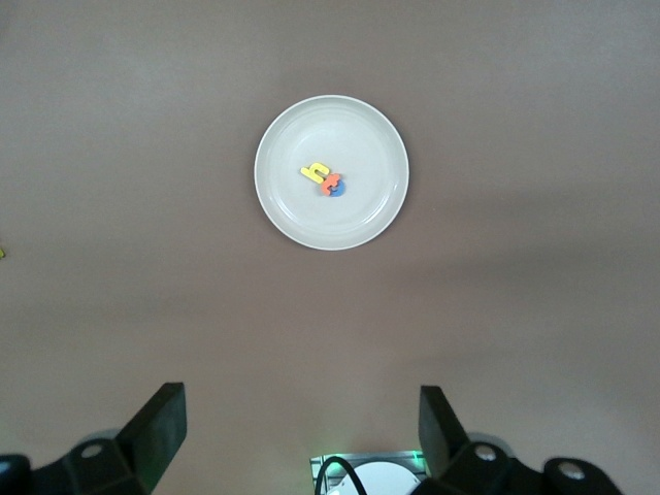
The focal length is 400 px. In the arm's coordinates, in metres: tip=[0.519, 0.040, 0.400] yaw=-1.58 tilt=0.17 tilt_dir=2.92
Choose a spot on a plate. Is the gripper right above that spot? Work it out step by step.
Plate: at (335, 136)
Where the gripper would land: (331, 210)
Offset right in the picture: about 0.006 m
Offset up in the picture: about 0.097 m
Picture right, in the arm's axes = (cos(yaw), sin(yaw)) = (cos(-1.58), sin(-1.58)) = (-0.009, -1.000)
Picture up, in the arm's axes = (-sin(yaw), cos(yaw)) = (1.000, -0.009)
Move = offset right * picture right + offset up * picture up = 0.006 * (-0.009, -1.000) + 0.097 * (1.000, -0.009) = (0.097, -0.007) m
New position = tip + move = (0.519, 0.040) + (0.097, -0.007) = (0.616, 0.033) m
Distance to move = sqrt(0.097^2 + (-0.007)^2) = 0.097 m
Lined up (within 0.02 m)? 0.097 >= 0.02, so no
